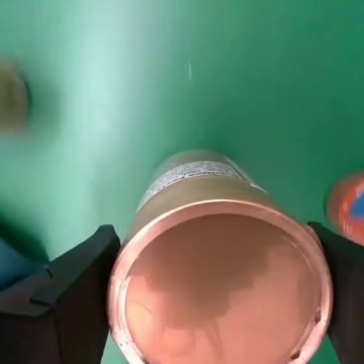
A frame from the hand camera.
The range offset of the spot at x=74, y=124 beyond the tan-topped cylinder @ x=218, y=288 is 4.2 inches.
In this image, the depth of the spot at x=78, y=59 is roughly 7.4 inches.
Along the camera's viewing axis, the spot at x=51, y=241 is 8.2 inches out.
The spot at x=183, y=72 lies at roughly 7.6 inches from the camera.
